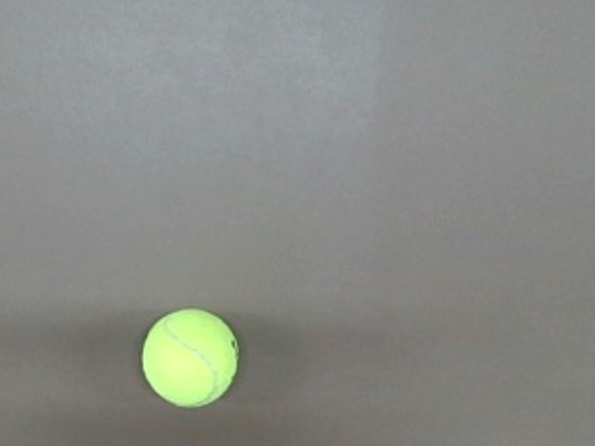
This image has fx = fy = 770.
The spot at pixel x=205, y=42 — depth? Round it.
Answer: ~53 cm
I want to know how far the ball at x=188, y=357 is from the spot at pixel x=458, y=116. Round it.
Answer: ~25 cm
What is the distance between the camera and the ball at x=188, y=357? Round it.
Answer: ~47 cm
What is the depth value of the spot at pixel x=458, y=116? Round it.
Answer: ~56 cm
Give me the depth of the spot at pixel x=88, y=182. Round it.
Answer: ~53 cm
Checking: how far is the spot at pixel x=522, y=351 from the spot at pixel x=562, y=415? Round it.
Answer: ~6 cm
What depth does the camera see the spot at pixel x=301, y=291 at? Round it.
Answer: ~56 cm
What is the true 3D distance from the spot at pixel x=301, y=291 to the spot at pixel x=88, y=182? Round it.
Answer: ~17 cm
